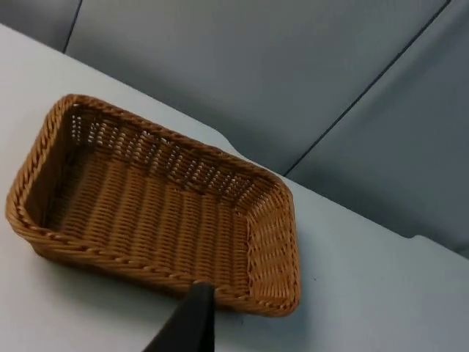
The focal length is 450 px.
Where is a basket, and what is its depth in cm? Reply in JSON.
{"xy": [154, 213], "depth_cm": 52.2}
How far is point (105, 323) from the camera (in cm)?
41.2
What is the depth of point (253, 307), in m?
0.44
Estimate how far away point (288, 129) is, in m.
0.72
